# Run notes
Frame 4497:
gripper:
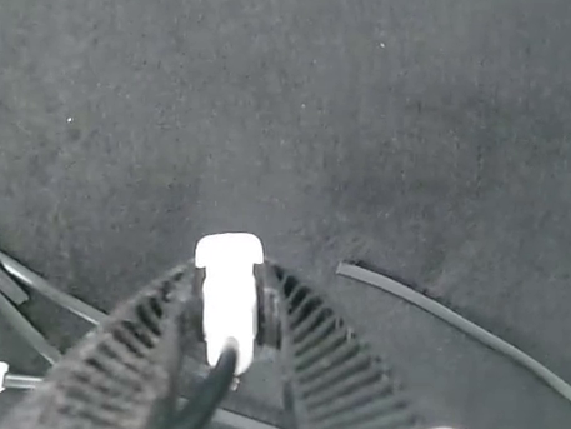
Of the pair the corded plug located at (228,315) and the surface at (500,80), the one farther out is the surface at (500,80).
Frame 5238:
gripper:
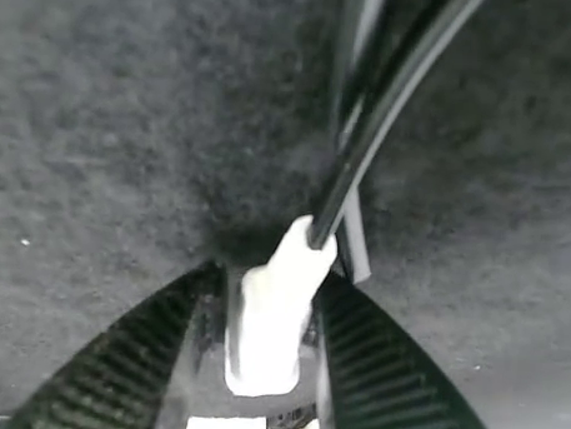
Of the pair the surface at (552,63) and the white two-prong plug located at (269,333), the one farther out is the white two-prong plug located at (269,333).
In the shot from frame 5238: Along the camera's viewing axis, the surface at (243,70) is 7cm out.
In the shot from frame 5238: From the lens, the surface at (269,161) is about 9cm away.
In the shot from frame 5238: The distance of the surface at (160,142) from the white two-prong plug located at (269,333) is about 5cm.
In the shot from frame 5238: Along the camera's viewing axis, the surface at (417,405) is 9cm out.
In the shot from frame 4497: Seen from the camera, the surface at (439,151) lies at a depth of 20cm.
